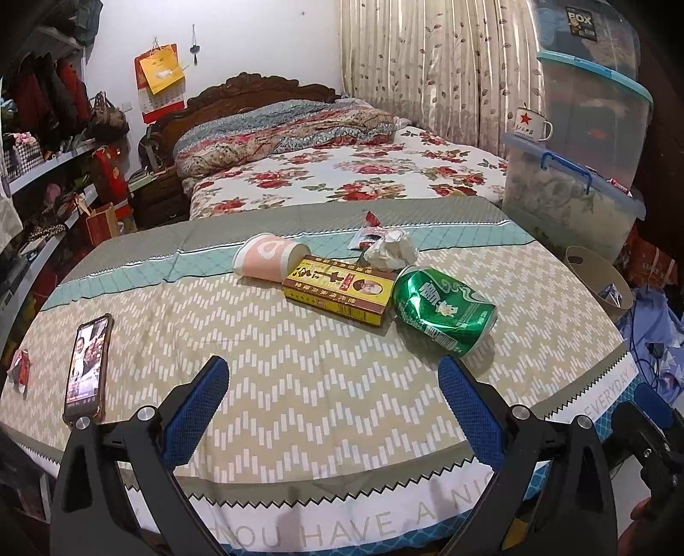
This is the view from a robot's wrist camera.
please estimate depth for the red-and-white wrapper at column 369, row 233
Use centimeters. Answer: ~40.4 centimeters
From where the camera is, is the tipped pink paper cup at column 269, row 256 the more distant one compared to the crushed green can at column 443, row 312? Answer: yep
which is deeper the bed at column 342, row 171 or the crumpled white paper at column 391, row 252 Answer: the bed
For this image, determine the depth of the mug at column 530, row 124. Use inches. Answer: ~17.6 inches
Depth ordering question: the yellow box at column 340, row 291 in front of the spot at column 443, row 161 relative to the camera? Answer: yep
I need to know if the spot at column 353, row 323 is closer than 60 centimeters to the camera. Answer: yep
